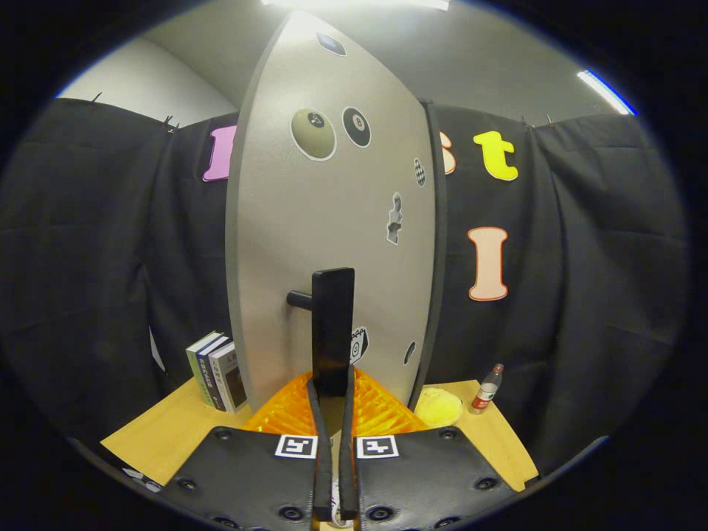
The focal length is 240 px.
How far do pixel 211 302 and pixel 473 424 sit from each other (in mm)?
1035

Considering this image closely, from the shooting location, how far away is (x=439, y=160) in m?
0.350

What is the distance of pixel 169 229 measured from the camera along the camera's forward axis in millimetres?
787

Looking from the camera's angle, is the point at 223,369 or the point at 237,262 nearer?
the point at 237,262

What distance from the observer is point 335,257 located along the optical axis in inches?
6.71

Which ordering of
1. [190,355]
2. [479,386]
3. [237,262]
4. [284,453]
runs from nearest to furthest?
[284,453]
[237,262]
[190,355]
[479,386]

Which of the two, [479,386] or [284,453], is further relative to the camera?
[479,386]

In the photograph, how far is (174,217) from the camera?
2.574 ft

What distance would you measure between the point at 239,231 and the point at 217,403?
0.694 meters

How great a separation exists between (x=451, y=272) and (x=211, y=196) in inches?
37.15

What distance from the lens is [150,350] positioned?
2.466 feet

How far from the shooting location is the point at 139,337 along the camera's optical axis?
27.80 inches

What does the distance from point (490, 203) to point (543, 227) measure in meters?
0.260

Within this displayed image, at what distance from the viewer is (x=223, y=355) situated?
1.610 feet

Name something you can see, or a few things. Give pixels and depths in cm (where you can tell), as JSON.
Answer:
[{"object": "small bottle", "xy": [487, 389], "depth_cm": 52.0}, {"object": "wooden tabletop", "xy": [163, 439]}, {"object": "grey shoe cabinet door", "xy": [333, 220]}, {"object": "black vertical bar handle", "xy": [333, 324]}]

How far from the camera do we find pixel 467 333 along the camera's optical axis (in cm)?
78.8

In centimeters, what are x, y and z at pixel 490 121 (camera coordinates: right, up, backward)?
(57.7, 69.2, -70.7)

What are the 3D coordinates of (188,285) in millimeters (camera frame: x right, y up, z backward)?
(-663, -84, -806)
